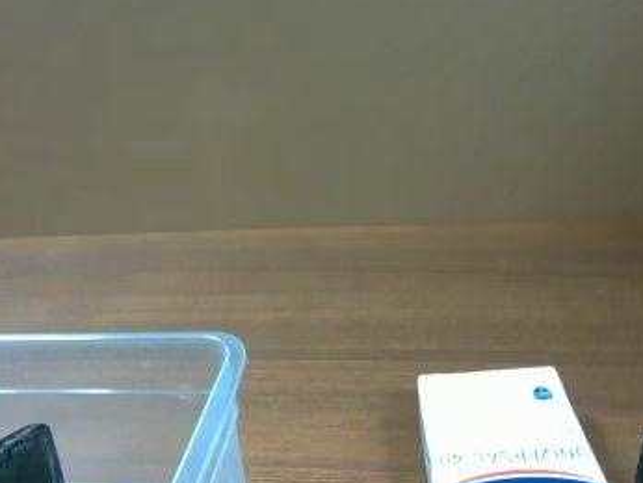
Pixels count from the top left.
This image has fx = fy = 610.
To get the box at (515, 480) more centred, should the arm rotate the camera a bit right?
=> Yes.
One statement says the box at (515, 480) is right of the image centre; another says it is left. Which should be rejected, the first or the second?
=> The second.
